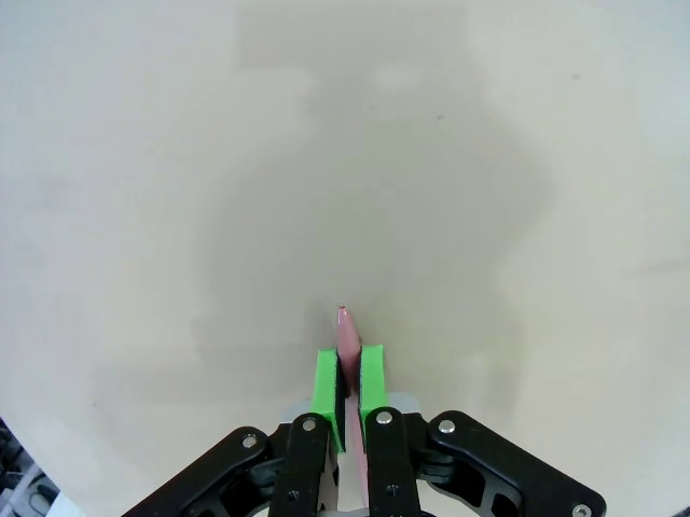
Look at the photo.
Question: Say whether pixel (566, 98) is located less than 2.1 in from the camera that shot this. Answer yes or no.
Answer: no

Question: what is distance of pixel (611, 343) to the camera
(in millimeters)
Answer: It's 161 mm away.

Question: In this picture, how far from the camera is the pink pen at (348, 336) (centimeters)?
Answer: Approximately 15.5 cm.

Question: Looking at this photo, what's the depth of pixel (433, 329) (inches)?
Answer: It's 6.3 in away.

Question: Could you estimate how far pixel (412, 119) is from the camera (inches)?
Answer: 5.0 in.

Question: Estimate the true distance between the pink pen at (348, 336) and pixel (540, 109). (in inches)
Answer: 4.5 in or so.

